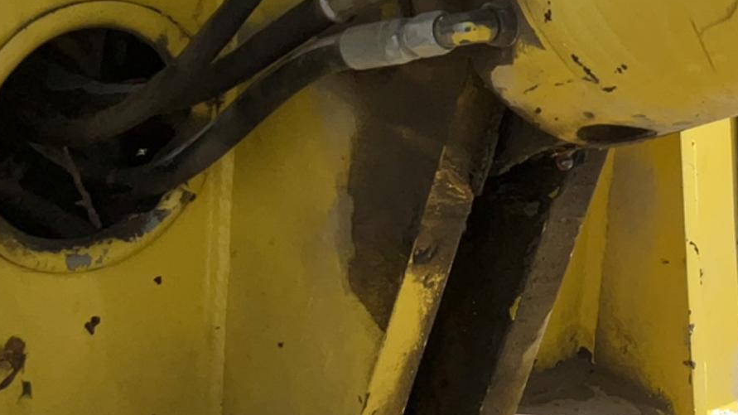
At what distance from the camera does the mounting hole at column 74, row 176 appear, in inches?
I'd estimate 59.6 in.
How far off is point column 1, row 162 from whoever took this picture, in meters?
Somewhere near 1.521 m.
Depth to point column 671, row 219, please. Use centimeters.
I'd estimate 174.8 cm.
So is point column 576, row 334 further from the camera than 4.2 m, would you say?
No
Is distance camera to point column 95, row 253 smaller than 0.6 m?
No
